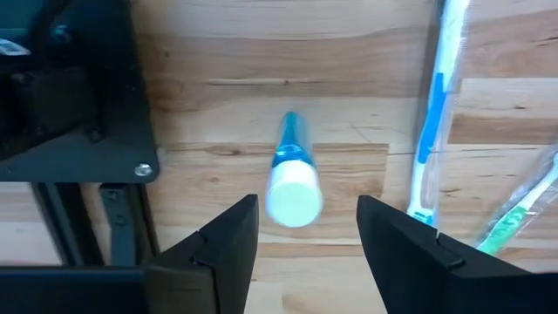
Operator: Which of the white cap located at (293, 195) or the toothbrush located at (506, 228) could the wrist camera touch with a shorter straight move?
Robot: The white cap
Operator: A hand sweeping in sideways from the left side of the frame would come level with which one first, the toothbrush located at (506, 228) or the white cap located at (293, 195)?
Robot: The white cap
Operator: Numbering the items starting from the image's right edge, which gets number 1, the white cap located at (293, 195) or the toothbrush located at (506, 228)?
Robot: The toothbrush
